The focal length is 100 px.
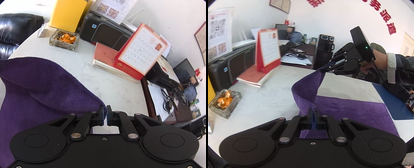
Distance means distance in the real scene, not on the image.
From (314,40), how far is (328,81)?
55.87 inches

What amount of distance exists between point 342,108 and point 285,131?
39.2 cm

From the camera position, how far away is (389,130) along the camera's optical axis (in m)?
0.346

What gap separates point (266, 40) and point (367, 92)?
69.4 cm

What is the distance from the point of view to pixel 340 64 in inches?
11.68

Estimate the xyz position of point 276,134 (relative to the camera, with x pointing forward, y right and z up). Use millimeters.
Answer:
(74, -31, -37)

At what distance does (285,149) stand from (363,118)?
0.428 metres

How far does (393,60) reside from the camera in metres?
0.219

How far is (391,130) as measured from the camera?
0.347 m

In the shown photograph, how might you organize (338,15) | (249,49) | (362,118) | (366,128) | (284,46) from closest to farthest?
(366,128) → (362,118) → (249,49) → (284,46) → (338,15)

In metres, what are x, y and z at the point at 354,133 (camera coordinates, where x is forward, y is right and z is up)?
(0.068, 0.032, -0.033)

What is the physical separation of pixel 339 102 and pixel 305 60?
1.917 ft

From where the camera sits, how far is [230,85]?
0.391 metres

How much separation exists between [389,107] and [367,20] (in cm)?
197.9

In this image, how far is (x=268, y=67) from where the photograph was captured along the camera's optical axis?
1.664 feet

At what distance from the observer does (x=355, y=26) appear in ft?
5.101

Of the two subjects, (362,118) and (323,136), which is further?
(362,118)

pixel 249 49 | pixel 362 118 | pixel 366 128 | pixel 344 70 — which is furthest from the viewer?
pixel 249 49

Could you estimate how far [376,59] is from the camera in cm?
24.9

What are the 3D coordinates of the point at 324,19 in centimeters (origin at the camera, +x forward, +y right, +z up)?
(153.7, 21.7, 139.4)

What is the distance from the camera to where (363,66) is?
0.284 m

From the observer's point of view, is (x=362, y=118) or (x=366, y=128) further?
(x=362, y=118)
